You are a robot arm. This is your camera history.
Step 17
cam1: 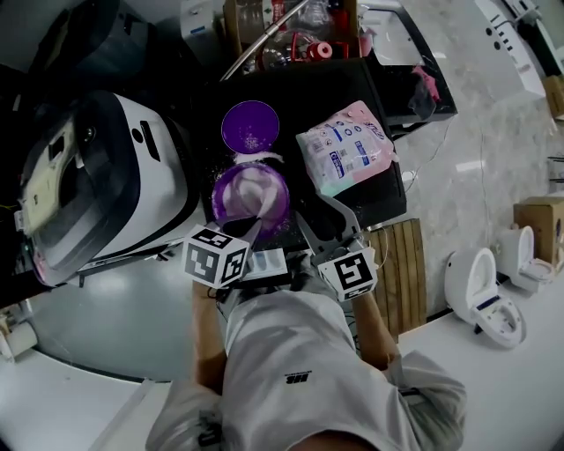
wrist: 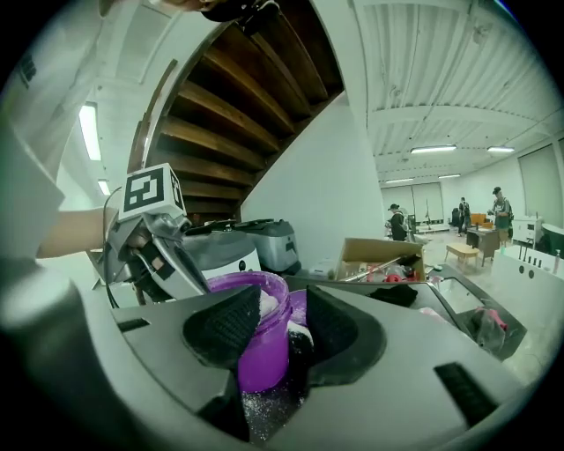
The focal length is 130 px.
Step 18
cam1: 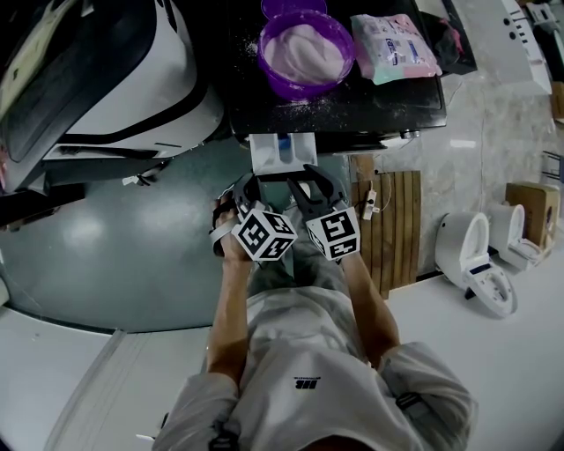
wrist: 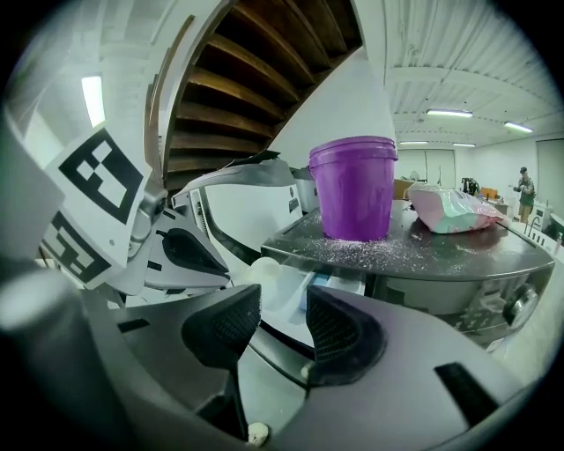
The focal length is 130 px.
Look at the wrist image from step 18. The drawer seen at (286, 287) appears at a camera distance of 23 centimetres.
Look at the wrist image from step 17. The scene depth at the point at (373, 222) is 121 centimetres.
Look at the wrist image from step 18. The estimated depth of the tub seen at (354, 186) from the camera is 19 centimetres.
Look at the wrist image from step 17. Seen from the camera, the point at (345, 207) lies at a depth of 132 centimetres.
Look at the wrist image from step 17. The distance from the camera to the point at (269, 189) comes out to 168 centimetres.
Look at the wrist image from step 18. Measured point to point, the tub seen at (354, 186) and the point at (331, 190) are 4 centimetres apart.
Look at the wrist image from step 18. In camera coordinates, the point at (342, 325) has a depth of 6 centimetres.
